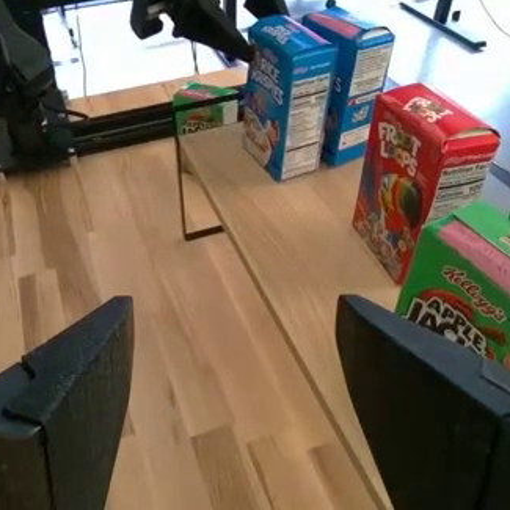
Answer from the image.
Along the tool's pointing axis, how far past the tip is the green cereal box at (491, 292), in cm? 10.1 centimeters
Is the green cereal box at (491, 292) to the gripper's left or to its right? right
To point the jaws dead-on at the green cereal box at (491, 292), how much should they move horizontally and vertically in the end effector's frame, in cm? right by 12.0 centimeters; down by 4.8 centimeters
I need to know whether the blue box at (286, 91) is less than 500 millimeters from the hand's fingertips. yep
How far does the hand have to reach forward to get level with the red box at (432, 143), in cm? 20.5 centimeters
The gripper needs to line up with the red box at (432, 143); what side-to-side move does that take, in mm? right by 132 millimeters
